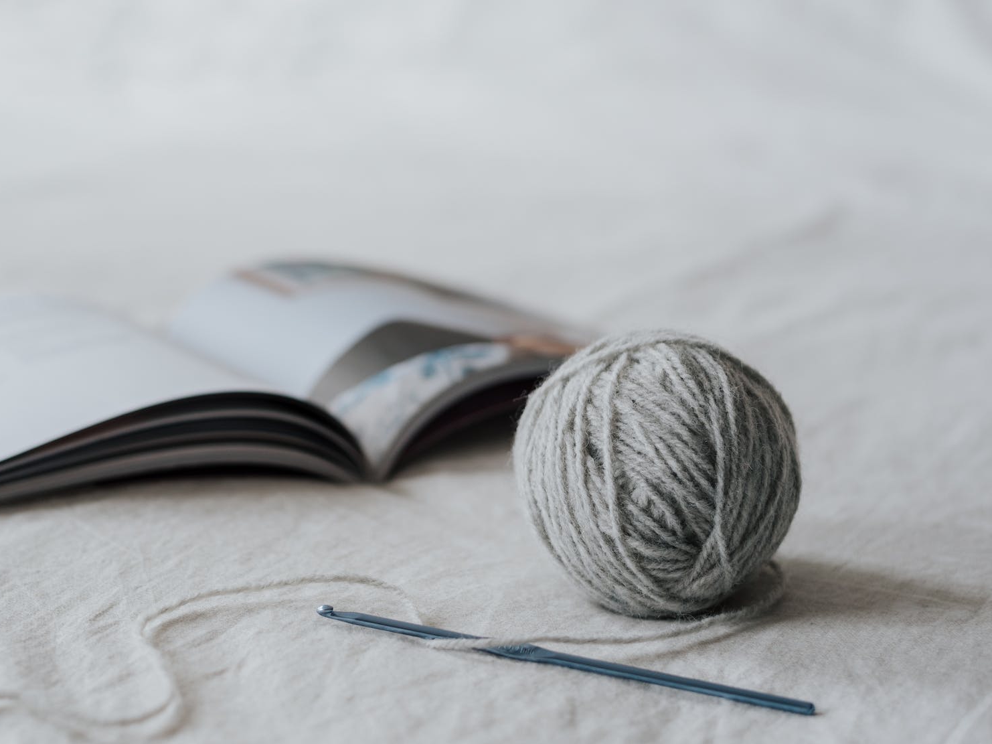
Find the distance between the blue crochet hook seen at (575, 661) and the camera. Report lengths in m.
0.492 meters
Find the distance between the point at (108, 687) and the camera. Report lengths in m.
0.479 meters
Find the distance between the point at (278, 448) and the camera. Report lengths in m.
0.639 meters
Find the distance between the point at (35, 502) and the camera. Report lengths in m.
0.607 meters
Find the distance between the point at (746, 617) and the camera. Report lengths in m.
0.527 meters
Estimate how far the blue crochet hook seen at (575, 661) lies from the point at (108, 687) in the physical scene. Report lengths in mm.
131 millimeters
